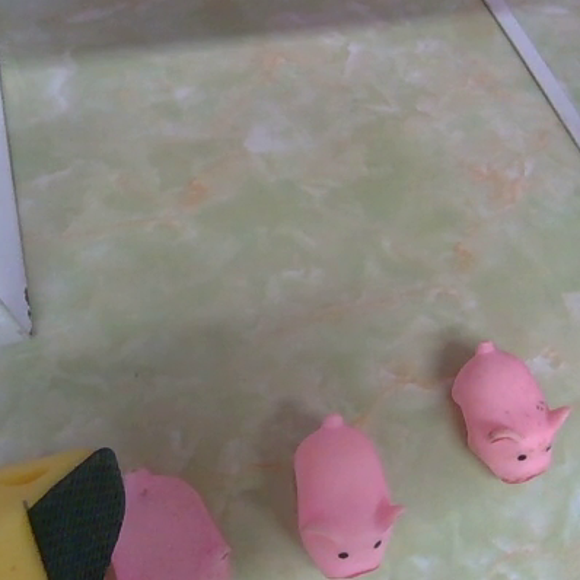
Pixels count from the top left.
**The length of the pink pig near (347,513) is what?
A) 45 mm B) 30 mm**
A

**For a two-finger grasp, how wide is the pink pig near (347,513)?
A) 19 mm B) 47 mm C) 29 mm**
C

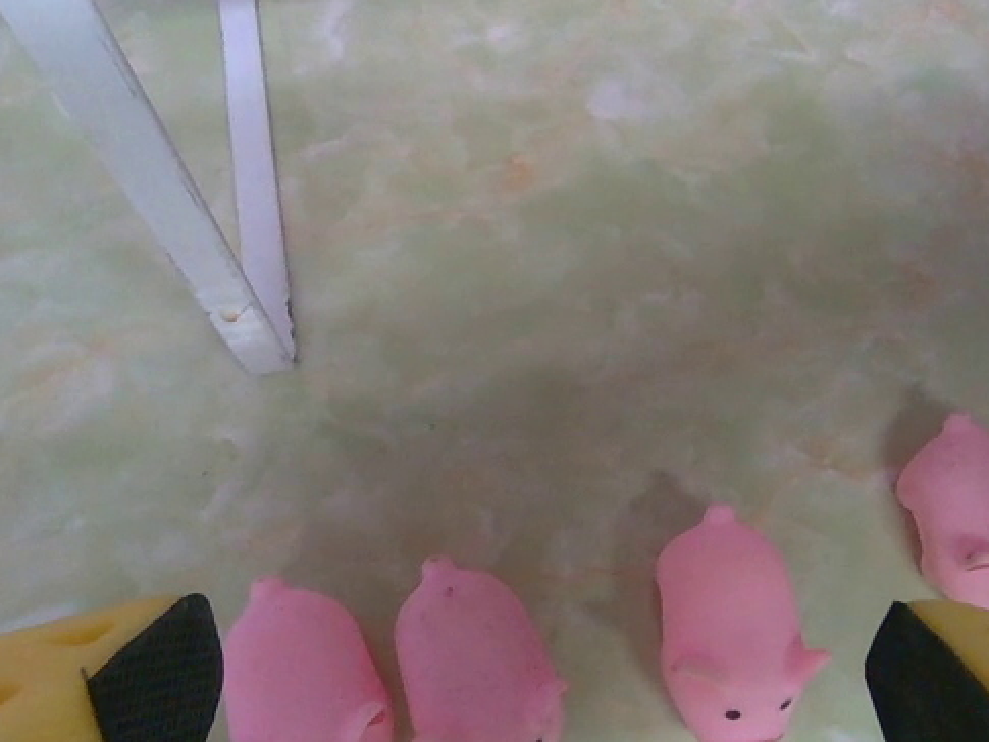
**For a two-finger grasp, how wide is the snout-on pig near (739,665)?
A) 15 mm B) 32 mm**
B

